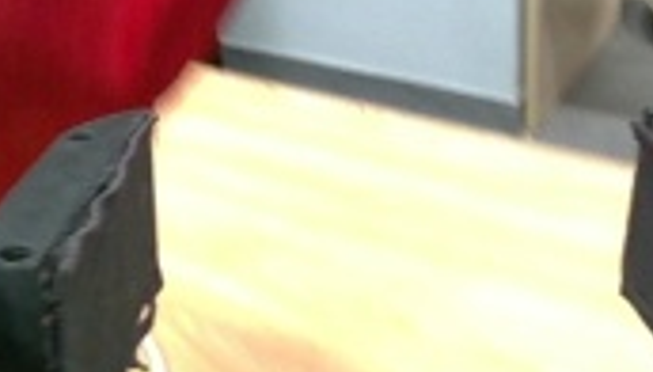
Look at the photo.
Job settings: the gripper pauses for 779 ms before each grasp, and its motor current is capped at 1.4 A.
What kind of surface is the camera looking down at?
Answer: It's a pale, wood-coloured surface that looks very brightly lit.
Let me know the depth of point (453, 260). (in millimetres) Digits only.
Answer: 466
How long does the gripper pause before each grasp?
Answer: It pauses for 779 ms before each grasp.
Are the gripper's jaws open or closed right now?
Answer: The jaws are open, with a wide gap between them.
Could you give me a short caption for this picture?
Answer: Open black gripper over a bright wooden surface
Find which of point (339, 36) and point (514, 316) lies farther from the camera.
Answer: point (339, 36)
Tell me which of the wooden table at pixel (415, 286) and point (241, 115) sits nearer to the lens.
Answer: wooden table at pixel (415, 286)
